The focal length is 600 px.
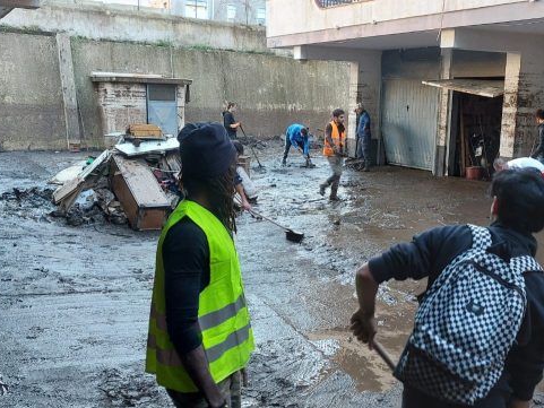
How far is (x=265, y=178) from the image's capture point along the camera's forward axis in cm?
1351

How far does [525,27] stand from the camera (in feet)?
32.1

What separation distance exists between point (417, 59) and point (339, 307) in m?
10.9

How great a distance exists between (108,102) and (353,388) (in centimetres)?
1545

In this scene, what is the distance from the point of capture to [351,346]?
432 centimetres

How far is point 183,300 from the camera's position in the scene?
190 centimetres

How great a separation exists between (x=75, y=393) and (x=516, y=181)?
111 inches

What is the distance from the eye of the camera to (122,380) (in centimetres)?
375

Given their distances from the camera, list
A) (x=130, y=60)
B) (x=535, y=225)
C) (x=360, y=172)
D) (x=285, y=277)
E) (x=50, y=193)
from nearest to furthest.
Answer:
(x=535, y=225) < (x=285, y=277) < (x=50, y=193) < (x=360, y=172) < (x=130, y=60)

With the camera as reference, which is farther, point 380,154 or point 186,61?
point 186,61

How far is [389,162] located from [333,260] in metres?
10.0

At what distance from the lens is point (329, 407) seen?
136 inches

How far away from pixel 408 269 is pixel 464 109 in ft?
41.4

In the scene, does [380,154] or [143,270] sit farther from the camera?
[380,154]

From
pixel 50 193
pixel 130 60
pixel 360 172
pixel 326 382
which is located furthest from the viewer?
pixel 130 60

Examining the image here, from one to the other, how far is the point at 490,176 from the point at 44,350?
434 inches

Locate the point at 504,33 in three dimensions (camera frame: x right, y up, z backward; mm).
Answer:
(4181, 3071, -10499)

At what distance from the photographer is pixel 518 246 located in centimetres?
184

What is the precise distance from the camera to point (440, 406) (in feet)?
6.15

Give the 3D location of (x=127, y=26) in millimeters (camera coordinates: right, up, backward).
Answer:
(-5143, 6359, -22171)

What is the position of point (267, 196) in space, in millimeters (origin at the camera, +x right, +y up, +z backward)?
(-73, 145, -11110)

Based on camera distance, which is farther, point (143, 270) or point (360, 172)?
point (360, 172)

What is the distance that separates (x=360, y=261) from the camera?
6679 millimetres
